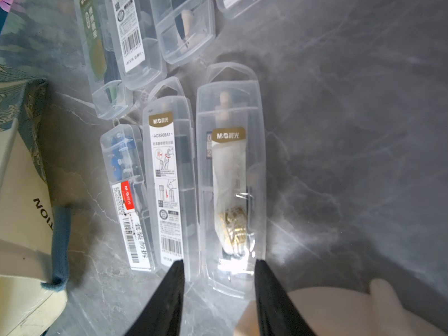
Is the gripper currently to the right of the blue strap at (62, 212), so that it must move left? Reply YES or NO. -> YES
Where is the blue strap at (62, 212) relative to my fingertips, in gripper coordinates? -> left: 8.2 inches, then down: 3.3 inches, then forward: 5.5 inches
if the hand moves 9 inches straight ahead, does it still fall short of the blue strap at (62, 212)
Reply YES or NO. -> NO
